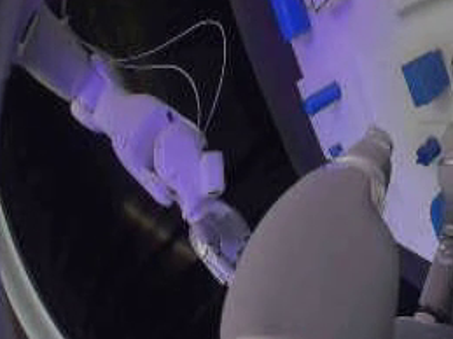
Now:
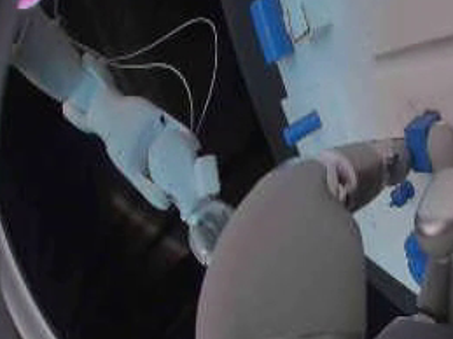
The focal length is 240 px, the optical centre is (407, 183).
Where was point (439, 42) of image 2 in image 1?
out of view
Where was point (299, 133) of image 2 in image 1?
[316, 106]
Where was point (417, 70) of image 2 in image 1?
[445, 16]
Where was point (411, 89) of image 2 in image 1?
[440, 36]
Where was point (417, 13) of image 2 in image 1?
out of view
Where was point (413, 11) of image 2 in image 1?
out of view
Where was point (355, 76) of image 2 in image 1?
[379, 35]
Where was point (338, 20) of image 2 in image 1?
out of view
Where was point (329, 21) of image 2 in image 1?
out of view
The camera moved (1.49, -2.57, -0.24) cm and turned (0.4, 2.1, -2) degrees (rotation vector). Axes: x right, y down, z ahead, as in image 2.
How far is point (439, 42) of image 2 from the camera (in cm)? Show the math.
Match in image 1: out of view, so can't triangulate
Depth ≈ 11.5 cm
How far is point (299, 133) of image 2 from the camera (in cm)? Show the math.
Match in image 1: (316, 106)
Lens distortion: too large to triangulate
Depth ≈ 22.1 cm
